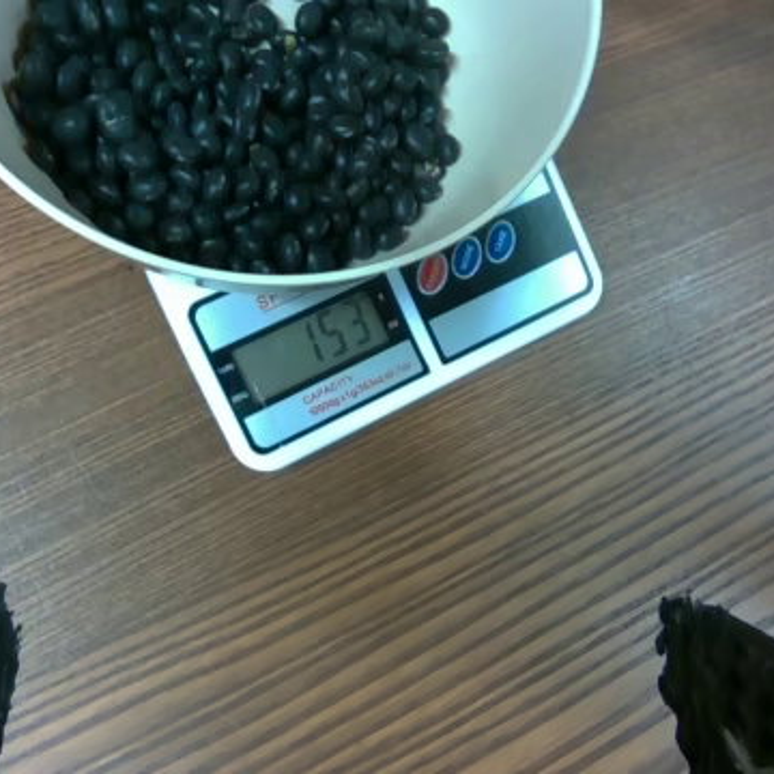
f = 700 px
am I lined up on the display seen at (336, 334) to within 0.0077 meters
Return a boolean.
false

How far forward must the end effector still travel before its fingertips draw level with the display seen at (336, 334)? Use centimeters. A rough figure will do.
15

